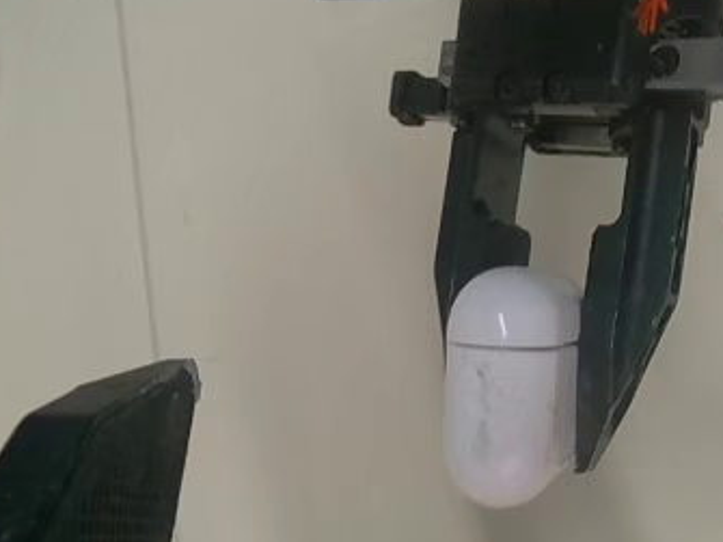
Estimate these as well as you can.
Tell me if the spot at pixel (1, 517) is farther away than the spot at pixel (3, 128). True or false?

false

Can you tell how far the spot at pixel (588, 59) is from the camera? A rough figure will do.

0.15 m

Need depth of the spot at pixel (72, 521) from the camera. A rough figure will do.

0.07 m

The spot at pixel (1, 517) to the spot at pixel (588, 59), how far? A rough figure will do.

0.12 m

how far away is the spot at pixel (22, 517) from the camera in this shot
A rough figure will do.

0.06 m

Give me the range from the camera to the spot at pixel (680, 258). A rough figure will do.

0.15 m

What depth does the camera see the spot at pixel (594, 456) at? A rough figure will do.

0.15 m

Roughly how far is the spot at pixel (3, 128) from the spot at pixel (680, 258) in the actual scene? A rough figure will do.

0.37 m

